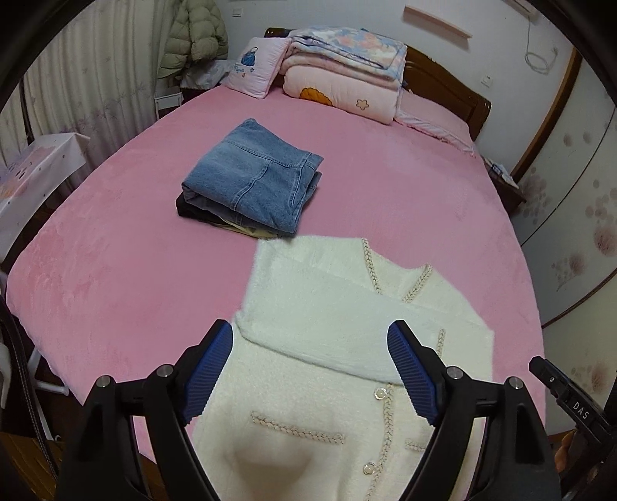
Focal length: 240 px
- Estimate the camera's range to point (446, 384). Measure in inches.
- 2.6 in
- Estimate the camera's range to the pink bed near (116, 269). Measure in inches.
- 15.4 in
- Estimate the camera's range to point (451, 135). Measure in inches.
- 44.9 in
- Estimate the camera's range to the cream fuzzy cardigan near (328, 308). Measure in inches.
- 16.8 in
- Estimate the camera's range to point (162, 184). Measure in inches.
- 22.0 in
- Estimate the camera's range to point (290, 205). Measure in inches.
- 19.7 in
